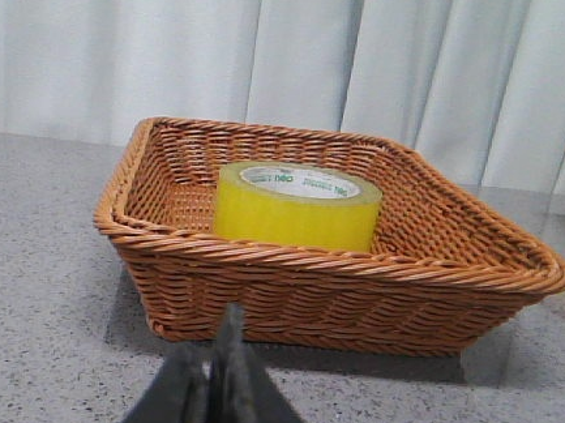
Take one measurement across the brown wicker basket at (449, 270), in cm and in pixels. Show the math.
Actual size ≈ 23.7 cm
Edge pixels: (96, 224), (552, 252)
Size in pixels = √((552 - 96)² + (252 - 224)²) = 457 px
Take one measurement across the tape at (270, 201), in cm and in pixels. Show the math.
Actual size ≈ 10.4 cm
Edge pixels: (217, 196), (377, 214)
Size in pixels = √((377 - 217)² + (214 - 196)²) = 161 px
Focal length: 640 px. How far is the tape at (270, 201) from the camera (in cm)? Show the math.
Depth = focal length · actual size / size in pixels = 640 · 10.4 / 161 = 41.3 cm
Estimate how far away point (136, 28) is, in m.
0.73
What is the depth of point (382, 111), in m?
0.77
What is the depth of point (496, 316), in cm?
32.1
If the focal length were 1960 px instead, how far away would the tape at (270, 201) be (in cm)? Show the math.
Depth = focal length · actual size / size in pixels = 1960 · 10.4 / 161 = 126.6 cm
